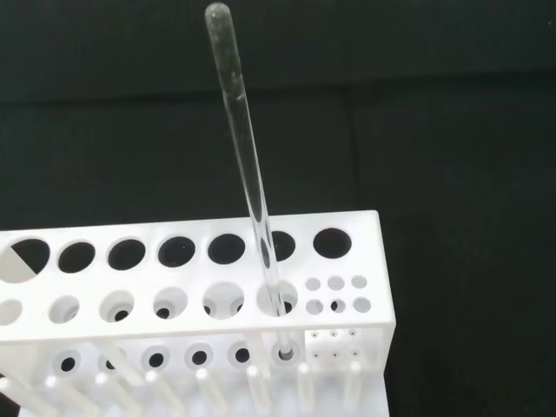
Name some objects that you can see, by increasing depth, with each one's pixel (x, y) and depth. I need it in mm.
- clear glass stirring rod: [219, 22], 163 mm
- white test tube rack: [177, 318], 276 mm

